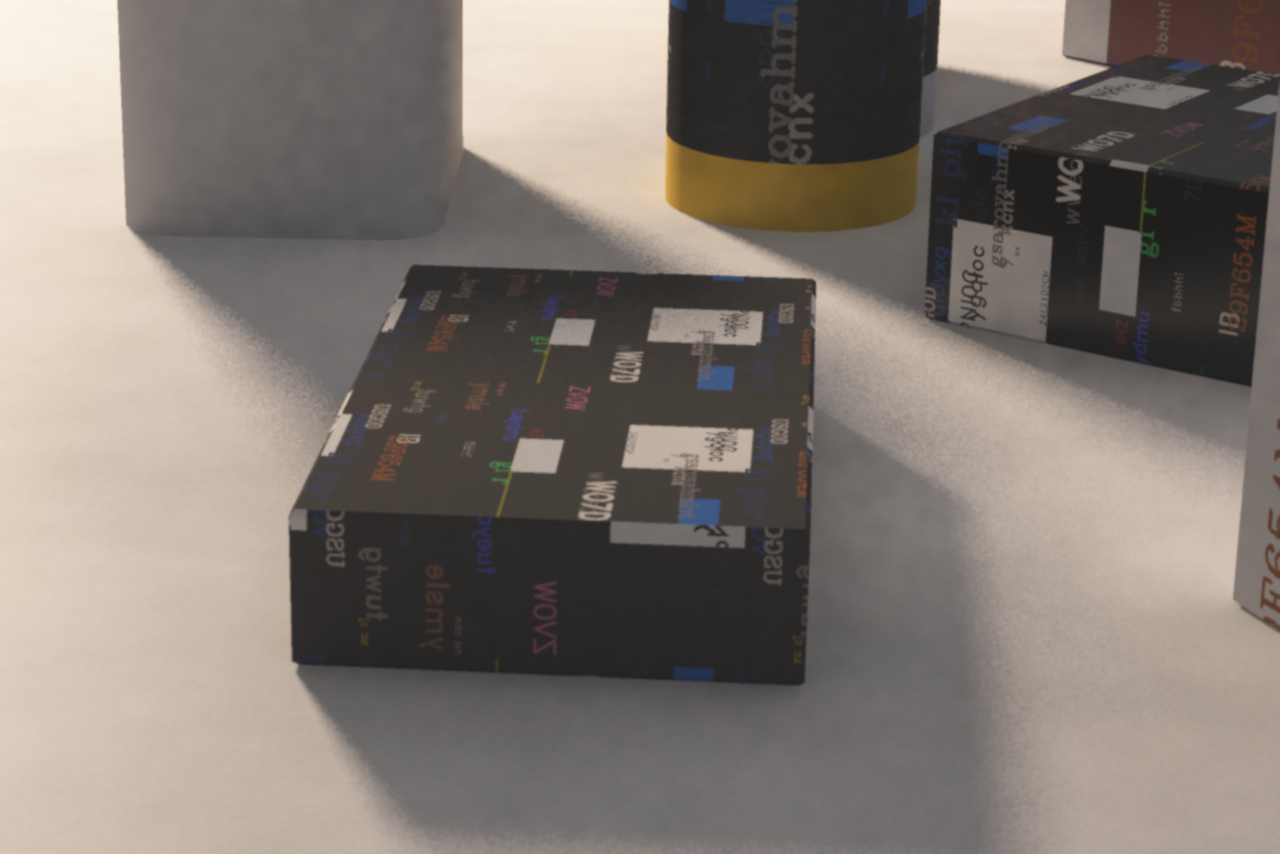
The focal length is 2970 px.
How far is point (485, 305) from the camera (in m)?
0.506
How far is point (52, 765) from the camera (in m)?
0.389
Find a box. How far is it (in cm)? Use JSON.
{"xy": [568, 481], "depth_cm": 42.5}
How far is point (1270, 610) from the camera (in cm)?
43.9
